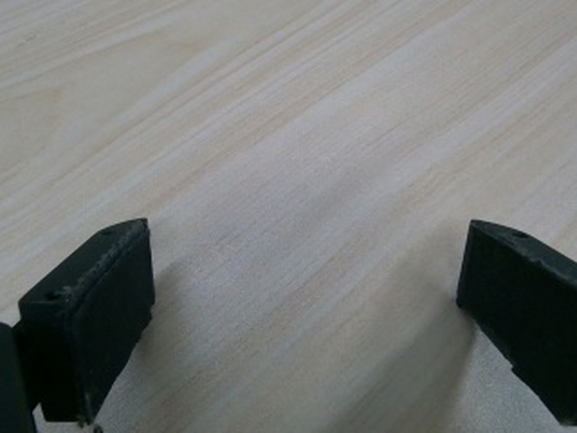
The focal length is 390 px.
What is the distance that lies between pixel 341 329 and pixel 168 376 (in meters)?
0.047

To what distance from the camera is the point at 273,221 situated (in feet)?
0.390

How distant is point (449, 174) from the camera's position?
0.421ft

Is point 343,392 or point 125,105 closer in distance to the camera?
point 343,392

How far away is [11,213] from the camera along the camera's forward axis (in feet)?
0.384

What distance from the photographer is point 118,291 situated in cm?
7.4

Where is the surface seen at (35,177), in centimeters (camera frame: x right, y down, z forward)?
(-8.2, -1.3, 12.3)

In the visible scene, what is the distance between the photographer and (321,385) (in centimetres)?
9.9

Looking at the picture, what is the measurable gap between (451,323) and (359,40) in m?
0.110

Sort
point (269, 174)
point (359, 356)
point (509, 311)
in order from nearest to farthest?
point (509, 311)
point (359, 356)
point (269, 174)

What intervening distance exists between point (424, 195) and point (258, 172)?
0.053 meters

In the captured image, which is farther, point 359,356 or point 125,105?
point 125,105

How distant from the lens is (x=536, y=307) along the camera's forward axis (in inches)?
2.88

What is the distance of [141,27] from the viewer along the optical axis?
0.156 meters

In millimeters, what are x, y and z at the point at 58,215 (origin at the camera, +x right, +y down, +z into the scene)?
(-71, 0, 117)

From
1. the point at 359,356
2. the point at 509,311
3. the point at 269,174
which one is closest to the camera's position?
the point at 509,311

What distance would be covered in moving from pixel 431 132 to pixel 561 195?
4.4cm

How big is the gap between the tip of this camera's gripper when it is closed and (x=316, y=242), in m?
0.004

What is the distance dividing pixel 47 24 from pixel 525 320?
19.2 centimetres

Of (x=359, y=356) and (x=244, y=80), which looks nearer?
(x=359, y=356)

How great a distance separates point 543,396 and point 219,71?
135 millimetres

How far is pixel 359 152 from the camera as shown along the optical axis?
131 mm

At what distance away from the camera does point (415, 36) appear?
157 millimetres

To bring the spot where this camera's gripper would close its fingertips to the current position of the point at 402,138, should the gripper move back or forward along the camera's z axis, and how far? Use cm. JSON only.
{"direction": "forward", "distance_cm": 2.0}

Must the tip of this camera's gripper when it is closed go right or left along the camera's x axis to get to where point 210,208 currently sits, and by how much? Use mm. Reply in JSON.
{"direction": "left", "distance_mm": 29}

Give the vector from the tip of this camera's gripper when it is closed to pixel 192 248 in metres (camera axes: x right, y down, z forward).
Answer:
(-0.033, 0.002, 0.000)

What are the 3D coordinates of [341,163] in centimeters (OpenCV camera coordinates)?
(1.7, -1.7, 12.9)
